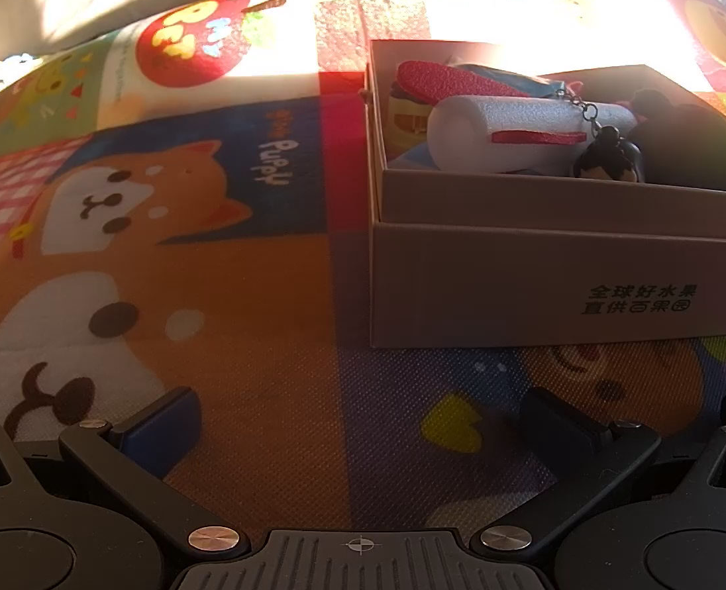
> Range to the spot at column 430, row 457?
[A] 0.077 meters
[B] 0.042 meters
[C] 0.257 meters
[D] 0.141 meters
D
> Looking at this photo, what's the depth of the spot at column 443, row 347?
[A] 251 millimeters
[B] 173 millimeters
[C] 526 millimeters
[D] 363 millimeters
B
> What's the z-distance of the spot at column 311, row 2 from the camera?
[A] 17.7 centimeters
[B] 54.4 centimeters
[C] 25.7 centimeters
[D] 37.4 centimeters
D
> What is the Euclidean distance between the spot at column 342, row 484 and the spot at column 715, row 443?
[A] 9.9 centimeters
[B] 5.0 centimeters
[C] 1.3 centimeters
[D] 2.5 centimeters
A
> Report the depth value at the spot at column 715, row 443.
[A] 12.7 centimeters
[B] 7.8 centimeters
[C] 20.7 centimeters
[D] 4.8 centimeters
B
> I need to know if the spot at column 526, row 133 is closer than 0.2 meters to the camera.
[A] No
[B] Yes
B
